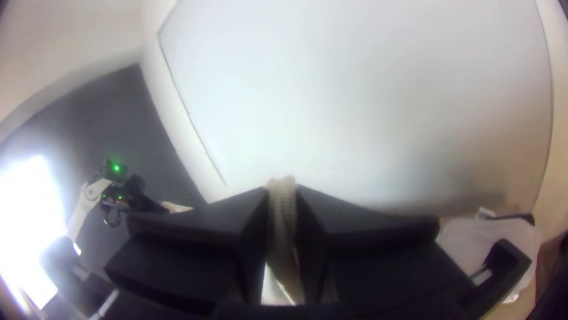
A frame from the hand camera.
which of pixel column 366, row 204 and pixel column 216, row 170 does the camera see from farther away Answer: pixel column 216, row 170
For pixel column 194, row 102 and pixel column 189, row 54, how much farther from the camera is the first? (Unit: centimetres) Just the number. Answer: 16.9
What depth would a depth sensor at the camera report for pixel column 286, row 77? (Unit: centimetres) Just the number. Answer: 72.5
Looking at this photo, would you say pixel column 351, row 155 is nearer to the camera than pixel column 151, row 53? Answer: Yes.
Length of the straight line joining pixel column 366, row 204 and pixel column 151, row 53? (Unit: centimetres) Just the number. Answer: 164.8
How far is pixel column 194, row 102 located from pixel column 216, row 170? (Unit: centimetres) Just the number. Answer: 49.9
